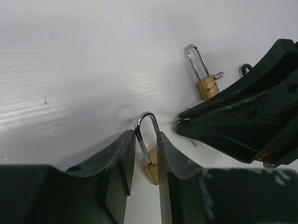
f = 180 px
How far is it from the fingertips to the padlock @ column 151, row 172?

4.8 centimeters away.

